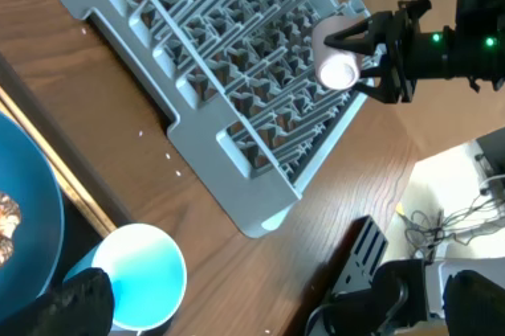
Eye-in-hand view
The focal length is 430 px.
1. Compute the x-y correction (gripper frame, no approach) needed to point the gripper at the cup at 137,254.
left 12.0 centimeters, then down 16.8 centimeters
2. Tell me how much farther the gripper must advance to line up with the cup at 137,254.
~20.5 centimeters
